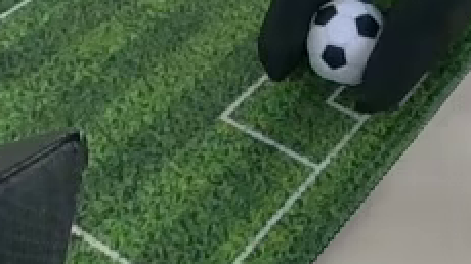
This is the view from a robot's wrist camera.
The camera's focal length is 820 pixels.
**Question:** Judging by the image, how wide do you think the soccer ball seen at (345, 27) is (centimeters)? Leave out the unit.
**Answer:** 1.6

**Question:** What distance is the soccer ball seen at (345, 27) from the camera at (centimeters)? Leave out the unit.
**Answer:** 20.4

